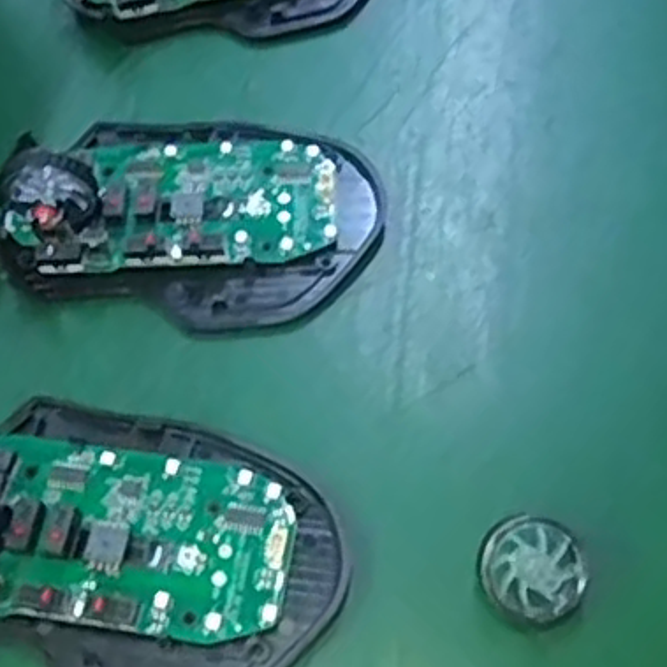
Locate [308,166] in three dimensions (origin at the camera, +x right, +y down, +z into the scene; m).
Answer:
(-0.008, -0.052, 0.306)

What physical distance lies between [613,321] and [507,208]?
4.9 cm

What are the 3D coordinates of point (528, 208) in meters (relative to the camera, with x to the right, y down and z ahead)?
(0.060, -0.038, 0.305)

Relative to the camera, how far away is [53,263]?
0.288 meters

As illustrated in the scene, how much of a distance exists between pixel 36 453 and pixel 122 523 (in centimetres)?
3.2

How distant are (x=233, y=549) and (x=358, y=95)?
164mm

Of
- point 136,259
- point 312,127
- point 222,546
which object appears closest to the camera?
point 222,546

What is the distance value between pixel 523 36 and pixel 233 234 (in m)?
0.130

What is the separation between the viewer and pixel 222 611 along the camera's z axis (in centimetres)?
23.6

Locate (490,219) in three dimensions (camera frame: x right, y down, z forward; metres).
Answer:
(0.048, -0.035, 0.306)

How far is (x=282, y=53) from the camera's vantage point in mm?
344

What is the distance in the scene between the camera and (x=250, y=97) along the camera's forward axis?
1.098 feet

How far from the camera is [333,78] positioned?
338 millimetres

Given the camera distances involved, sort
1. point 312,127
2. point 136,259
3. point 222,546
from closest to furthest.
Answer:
1. point 222,546
2. point 136,259
3. point 312,127

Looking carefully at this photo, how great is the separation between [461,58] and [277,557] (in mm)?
188

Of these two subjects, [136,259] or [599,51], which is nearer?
[136,259]

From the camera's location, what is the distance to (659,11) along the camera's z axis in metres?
0.342

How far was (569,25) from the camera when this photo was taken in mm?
342

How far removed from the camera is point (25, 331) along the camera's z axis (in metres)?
0.299

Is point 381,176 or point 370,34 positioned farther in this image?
point 370,34

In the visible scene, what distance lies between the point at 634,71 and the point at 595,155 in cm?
3.9

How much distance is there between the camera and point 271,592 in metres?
0.239

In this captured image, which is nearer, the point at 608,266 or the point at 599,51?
the point at 608,266
